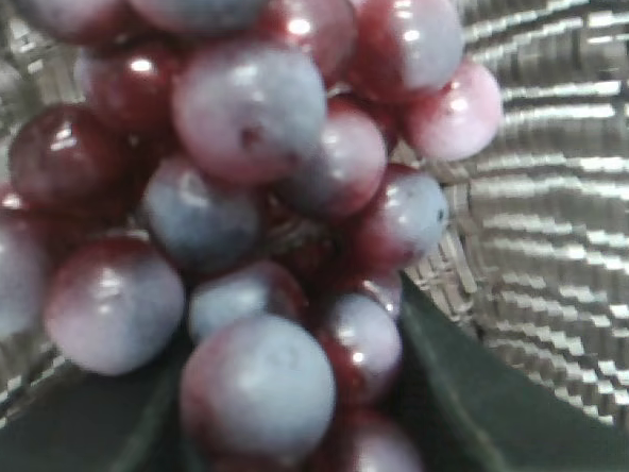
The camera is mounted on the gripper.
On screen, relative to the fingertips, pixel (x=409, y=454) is lower.
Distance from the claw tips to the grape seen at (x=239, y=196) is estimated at 47 mm.
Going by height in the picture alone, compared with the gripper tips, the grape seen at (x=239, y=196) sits higher.
